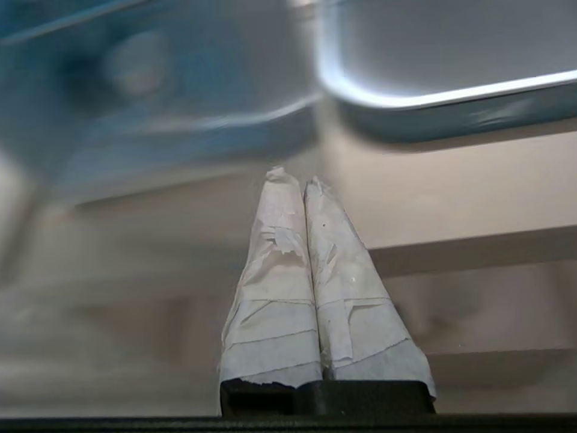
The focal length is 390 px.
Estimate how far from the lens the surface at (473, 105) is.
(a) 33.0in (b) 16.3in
b
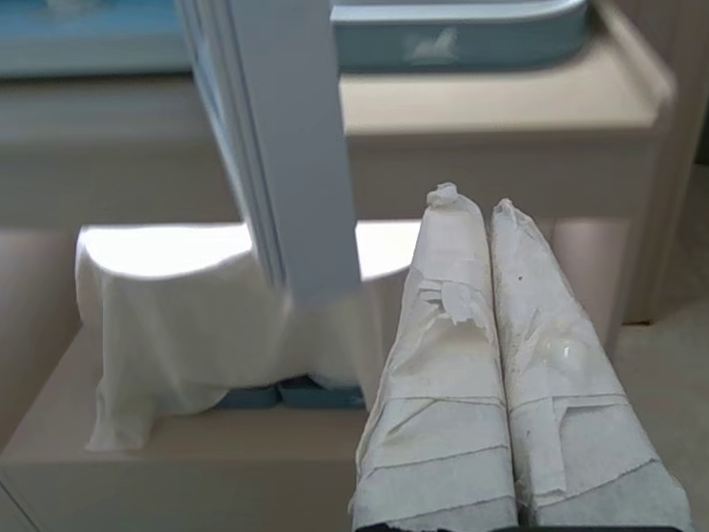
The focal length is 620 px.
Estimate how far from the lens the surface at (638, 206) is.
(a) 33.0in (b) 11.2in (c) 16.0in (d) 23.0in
d
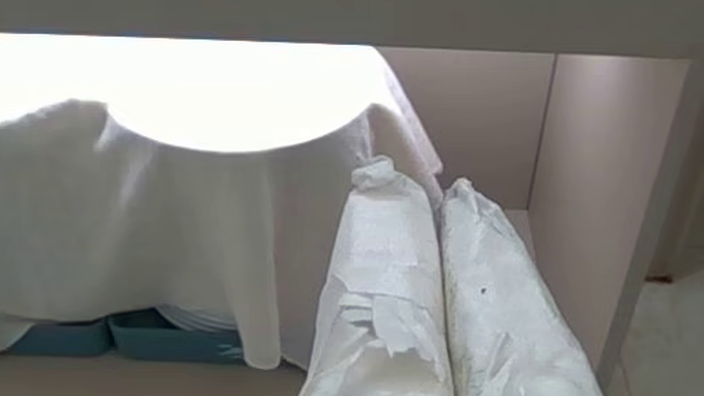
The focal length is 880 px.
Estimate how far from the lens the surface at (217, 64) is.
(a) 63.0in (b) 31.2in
b
